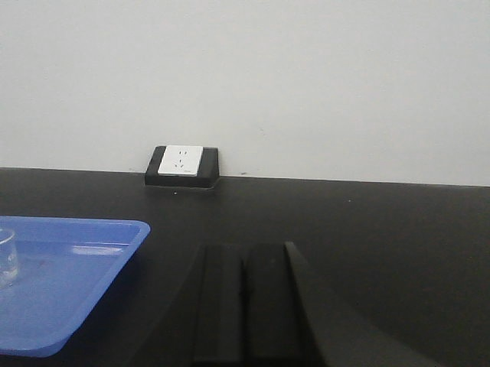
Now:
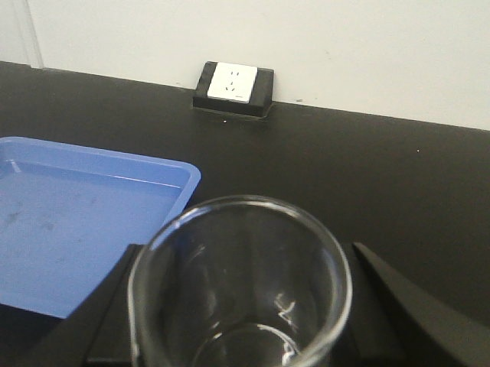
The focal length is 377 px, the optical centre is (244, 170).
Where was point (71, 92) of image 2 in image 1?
[25, 183]
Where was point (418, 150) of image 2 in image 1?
[349, 201]
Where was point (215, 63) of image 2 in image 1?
[164, 147]
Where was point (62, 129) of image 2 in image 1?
[14, 211]
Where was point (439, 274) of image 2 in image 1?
[373, 288]
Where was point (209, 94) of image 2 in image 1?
[159, 171]
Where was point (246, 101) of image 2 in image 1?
[194, 174]
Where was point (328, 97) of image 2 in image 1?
[269, 168]
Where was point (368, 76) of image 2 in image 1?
[299, 146]
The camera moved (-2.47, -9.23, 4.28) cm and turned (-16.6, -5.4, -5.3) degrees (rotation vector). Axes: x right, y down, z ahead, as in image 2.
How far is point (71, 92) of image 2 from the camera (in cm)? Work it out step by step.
Same point in image 1: (25, 183)
Lens distortion: small
Without the rotation = (25, 183) rotated by (16.6, 5.4, 5.3) degrees = (68, 55)
Parallax in y = 55 - 92 = -37 px
Pixels from centre = 55 - 170 = -115 px
Depth = (focal length · move down - pixels from centre · move ahead) / parallax = (377 · (-9.23) - (-115) · 4.28) / (-37) = (-3479.71 - (-492.2)) / (-37) = -2987.51 / (-37) = 80.7 cm
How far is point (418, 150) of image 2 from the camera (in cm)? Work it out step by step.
Same point in image 1: (349, 201)
Lens distortion: small
Without the rotation = (349, 201) rotated by (16.6, 5.4, 5.3) degrees = (392, 102)
Parallax in y = 102 - 150 = -48 px
Pixels from centre = 102 - 170 = -68 px
Depth = (focal length · move down - pixels from centre · move ahead) / parallax = (377 · (-9.23) - (-68) · 4.28) / (-48) = (-3479.71 - (-291.04)) / (-48) = -3188.67 / (-48) = 66.4 cm
